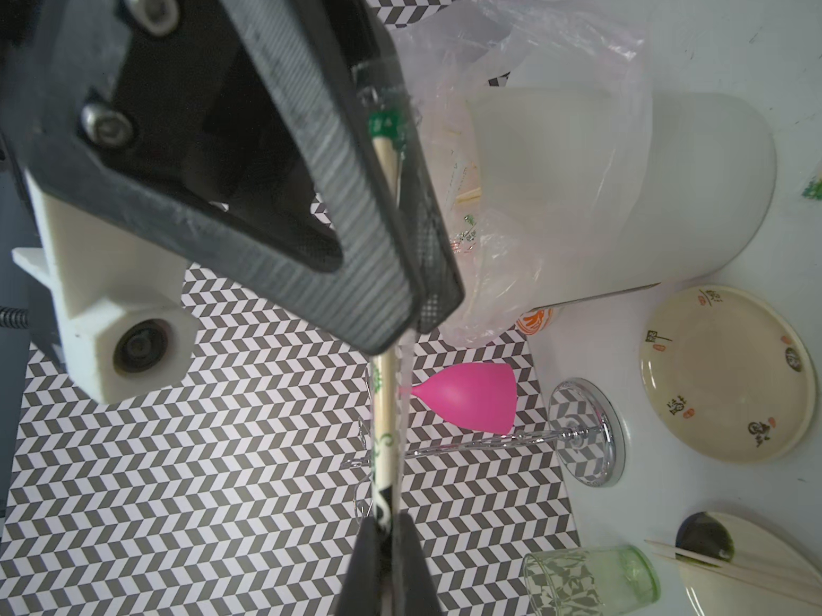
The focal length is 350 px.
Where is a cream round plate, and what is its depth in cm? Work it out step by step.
Pixel: (726, 367)
Edges: (671, 431), (782, 319)
Span in pixels = √((782 − 671)² + (431 − 319)²) = 158 px
Physical span ≈ 14.5 cm
Distance from the camera = focal length × physical span ÷ span in pixels = 350 × 14.5 ÷ 158 = 32.1 cm
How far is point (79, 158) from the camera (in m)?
0.065
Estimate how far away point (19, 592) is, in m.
0.519
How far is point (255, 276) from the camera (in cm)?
6.7
